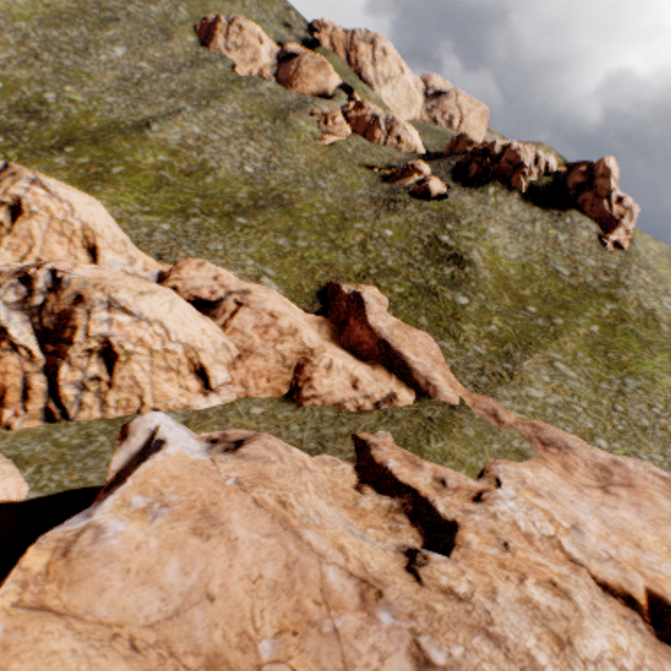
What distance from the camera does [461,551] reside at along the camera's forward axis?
19.8 metres

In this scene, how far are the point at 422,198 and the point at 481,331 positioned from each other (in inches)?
1060

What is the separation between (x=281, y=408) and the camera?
34812 mm

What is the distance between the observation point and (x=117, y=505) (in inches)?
755

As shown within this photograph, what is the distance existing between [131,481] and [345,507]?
859cm

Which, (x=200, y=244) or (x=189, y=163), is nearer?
(x=200, y=244)

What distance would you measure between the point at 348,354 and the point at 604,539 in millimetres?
21300

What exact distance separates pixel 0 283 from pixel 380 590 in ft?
92.4

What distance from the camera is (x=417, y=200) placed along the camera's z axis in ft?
220

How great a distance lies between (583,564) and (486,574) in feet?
22.5

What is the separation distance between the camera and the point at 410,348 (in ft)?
127

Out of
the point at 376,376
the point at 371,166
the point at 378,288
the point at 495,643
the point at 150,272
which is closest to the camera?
the point at 495,643

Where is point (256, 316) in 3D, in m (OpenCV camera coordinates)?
(-5.00, -1.12, 39.71)

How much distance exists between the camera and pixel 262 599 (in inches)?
670

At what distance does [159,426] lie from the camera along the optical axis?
23.7 m

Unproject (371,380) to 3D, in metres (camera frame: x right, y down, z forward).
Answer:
(2.48, 2.93, 36.15)

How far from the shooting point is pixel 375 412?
3473 centimetres

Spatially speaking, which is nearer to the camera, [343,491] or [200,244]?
[343,491]

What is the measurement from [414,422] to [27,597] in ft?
71.5

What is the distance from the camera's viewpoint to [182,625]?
16096mm

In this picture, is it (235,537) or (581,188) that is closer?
(235,537)

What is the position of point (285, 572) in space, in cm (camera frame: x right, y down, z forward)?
(-153, 755, 1774)

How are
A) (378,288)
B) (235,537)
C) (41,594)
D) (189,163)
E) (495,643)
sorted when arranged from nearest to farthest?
(495,643), (41,594), (235,537), (378,288), (189,163)
